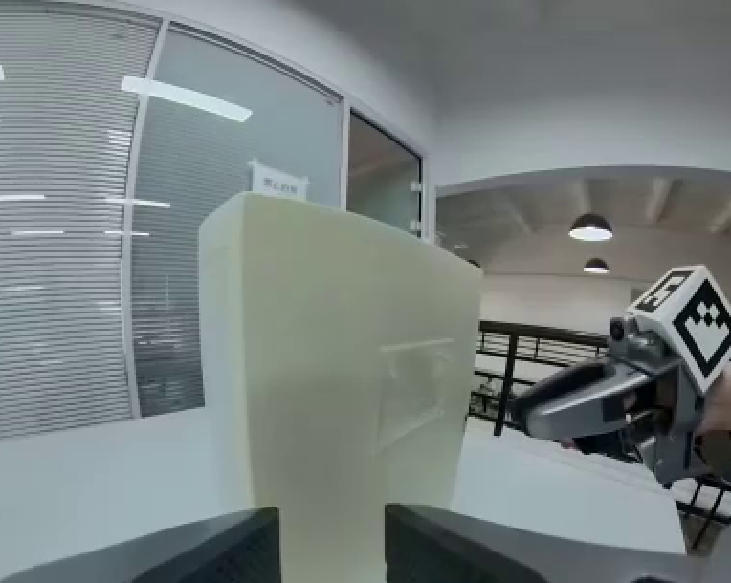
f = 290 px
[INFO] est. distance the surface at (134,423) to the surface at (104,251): 71 centimeters.
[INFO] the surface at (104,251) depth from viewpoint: 85 centimeters.
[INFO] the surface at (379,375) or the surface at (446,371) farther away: The surface at (446,371).
